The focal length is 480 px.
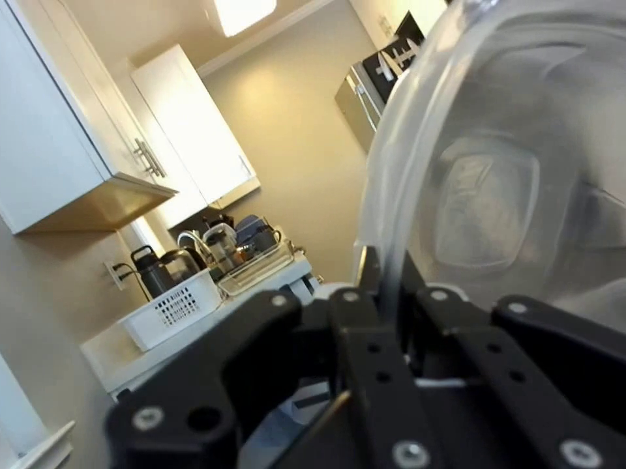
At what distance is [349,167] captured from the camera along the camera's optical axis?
4.112 meters

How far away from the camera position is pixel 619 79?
19.0 centimetres

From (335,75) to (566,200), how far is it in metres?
4.164

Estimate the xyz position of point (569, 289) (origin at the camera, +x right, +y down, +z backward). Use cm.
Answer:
(11.1, 2.4, -21.2)

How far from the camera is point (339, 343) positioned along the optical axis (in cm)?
10.7

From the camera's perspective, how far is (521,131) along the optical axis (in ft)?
0.664

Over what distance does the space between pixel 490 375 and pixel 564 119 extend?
14.9 cm

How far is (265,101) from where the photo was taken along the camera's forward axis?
13.512ft

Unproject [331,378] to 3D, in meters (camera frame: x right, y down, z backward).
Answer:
(0.005, 0.038, -0.124)

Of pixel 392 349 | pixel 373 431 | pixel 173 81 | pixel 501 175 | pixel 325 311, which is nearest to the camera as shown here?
pixel 373 431

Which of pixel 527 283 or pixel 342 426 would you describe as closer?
pixel 342 426

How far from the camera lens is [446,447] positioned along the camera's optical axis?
80 mm

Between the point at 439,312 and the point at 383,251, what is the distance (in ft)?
0.127

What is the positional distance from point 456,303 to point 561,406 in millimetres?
48

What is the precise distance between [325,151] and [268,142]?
0.492 m

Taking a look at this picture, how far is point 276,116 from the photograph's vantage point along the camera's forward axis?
13.488 feet

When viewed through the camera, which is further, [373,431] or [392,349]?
[392,349]

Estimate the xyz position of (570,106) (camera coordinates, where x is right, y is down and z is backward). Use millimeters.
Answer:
(103, -52, -197)

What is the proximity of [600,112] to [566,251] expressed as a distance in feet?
0.191

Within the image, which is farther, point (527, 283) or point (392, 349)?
point (527, 283)

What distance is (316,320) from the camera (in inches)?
4.81

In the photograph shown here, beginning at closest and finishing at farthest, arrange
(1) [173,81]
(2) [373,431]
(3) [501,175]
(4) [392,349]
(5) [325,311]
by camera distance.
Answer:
(2) [373,431] → (4) [392,349] → (5) [325,311] → (3) [501,175] → (1) [173,81]

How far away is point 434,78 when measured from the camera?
15.3 cm
